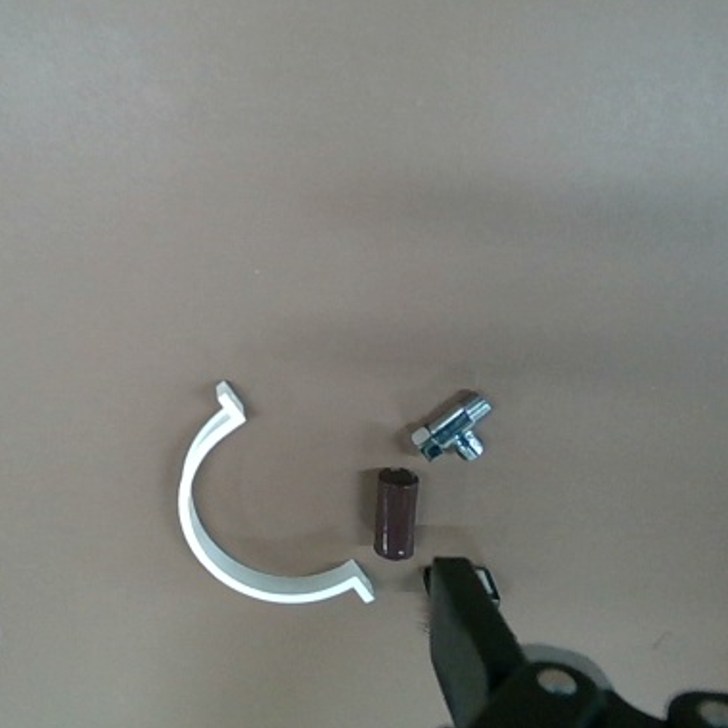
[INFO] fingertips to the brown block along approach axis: 365 millimetres
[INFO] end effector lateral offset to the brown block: right: 109 millimetres
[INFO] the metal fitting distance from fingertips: 394 millimetres
